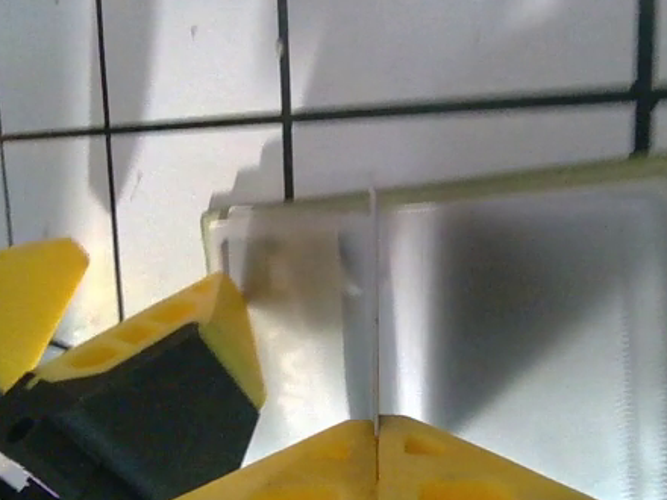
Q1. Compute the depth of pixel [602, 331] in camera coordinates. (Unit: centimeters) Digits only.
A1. 12.8

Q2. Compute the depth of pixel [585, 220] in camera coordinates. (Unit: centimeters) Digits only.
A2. 12.7

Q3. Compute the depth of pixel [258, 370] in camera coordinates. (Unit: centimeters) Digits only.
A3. 17.0

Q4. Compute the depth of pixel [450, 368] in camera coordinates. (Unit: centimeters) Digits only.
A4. 15.4

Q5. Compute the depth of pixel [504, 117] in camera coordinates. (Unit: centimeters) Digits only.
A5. 13.6

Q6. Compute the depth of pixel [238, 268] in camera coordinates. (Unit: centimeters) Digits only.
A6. 20.2

